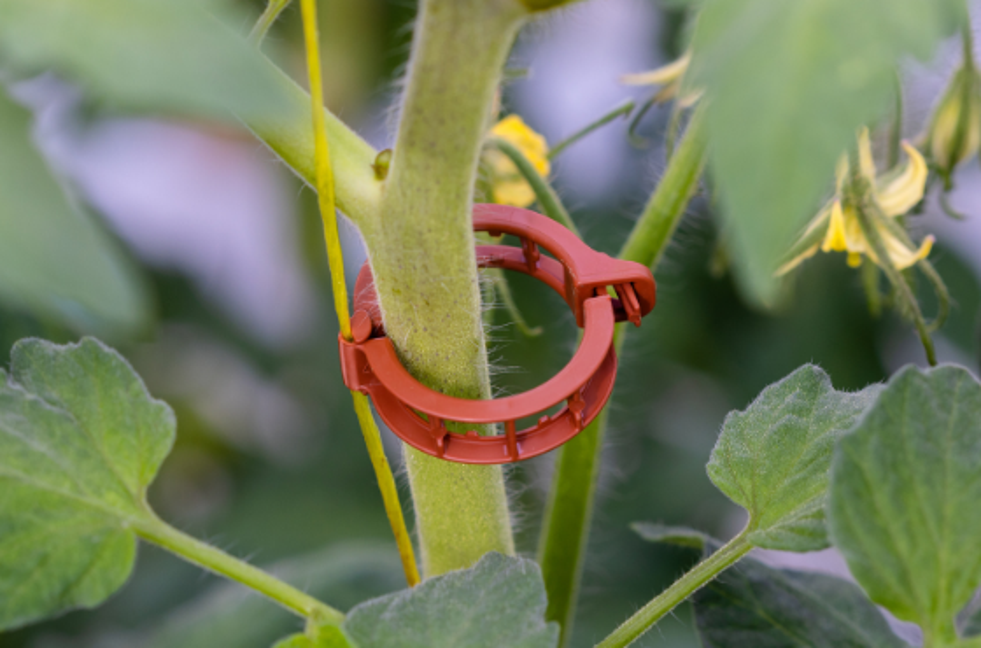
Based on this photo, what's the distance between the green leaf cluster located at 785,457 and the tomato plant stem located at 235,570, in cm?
roughly 4.9 cm
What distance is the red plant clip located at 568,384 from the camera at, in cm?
roughly 10.4 cm
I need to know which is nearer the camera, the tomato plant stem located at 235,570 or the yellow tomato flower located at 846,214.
the tomato plant stem
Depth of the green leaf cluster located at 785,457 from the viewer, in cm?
roughly 11.6 cm
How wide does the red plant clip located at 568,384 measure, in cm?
roughly 2.5 cm
